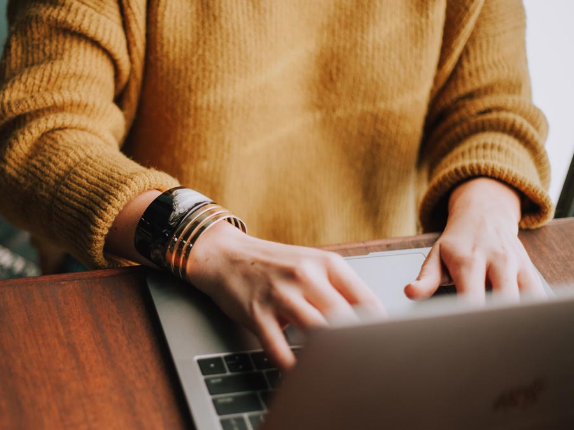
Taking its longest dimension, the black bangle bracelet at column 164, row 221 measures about 64 mm.
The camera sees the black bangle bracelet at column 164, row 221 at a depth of 635 mm.
